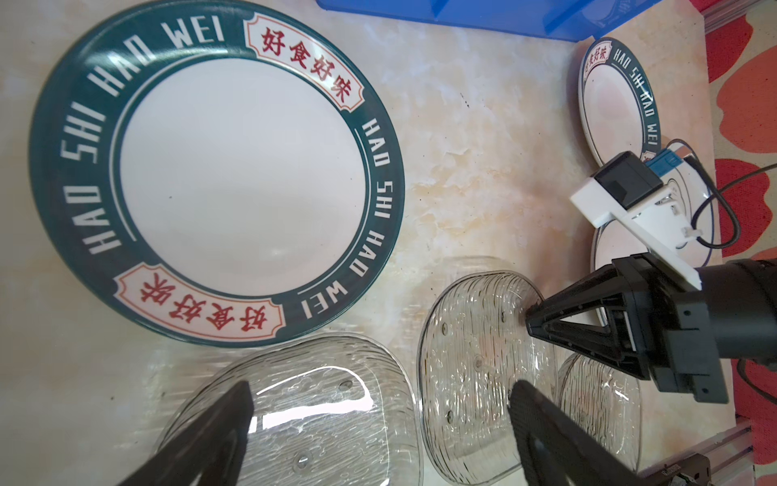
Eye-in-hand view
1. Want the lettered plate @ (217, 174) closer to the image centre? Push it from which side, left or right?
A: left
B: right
A: left
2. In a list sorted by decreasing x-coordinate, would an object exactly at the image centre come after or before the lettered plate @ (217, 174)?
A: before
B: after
A: before
